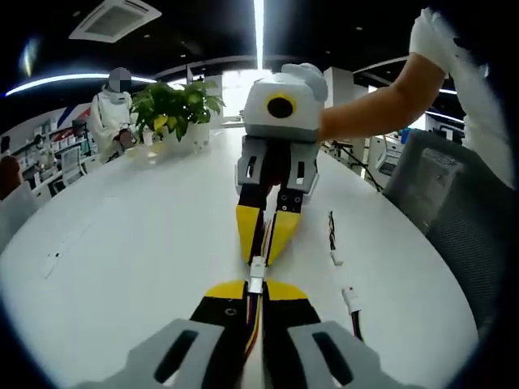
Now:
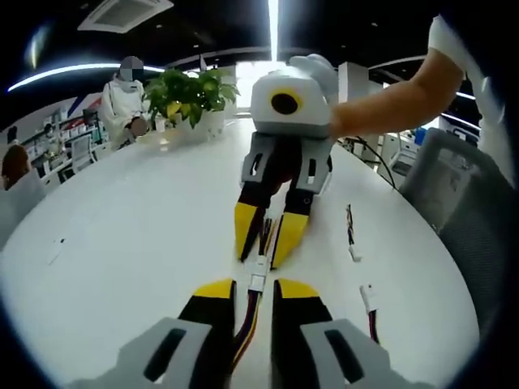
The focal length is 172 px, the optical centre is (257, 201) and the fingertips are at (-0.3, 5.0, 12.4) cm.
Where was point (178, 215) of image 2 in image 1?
[170, 226]
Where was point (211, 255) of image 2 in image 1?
[206, 262]
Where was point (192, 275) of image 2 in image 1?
[190, 281]
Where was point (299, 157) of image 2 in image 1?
[289, 160]
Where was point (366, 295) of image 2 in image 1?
[348, 297]
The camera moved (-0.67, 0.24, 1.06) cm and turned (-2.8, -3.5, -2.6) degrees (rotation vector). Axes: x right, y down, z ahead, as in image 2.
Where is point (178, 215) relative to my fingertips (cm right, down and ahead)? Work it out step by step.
Match in image 1: (170, 226)
Lens distortion: small
With the camera's turn undone = (170, 226) rotated by (2.8, 3.5, 2.6) degrees = (182, 213)
Disparity in x = 182 - 178 = 4 px, too small to triangulate
Estimated depth: about 20.5 cm
Right of the camera: about -10.2 cm
Down from the camera: about 1.7 cm
Offset = (right, down, depth) - fingertips = (-10.2, 1.7, 20.5) - (-0.3, 5.0, 12.4) = (-9.9, -3.3, 8.1) cm
Between the fingers? no
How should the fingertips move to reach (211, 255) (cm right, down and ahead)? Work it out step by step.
Match in image 1: (206, 262)
Lens distortion: small
With the camera's turn undone = (206, 262) rotated by (2.8, 3.5, 2.6) degrees = (216, 250)
Disparity in x = 216 - 211 = 5 px, too small to triangulate
Estimated depth: about 15.0 cm
Right of the camera: about -4.3 cm
Down from the camera: about 5.0 cm
Offset = (right, down, depth) - fingertips = (-4.3, 5.0, 15.0) - (-0.3, 5.0, 12.4) = (-4.0, 0.0, 2.6) cm
Between the fingers? no
